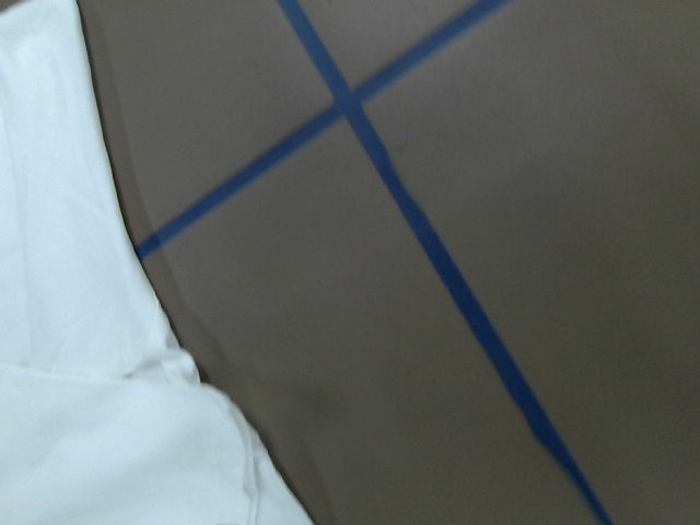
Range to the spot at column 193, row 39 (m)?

0.300 metres.

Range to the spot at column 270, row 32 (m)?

0.283 metres.

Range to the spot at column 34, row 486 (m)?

0.316 metres.

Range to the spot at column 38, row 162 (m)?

0.328 metres.

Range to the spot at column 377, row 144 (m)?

0.260 metres.

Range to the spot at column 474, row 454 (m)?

0.241 metres.

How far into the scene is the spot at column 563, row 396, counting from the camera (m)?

0.229 metres.

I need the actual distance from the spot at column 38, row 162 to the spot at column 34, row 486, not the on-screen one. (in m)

0.206 metres.

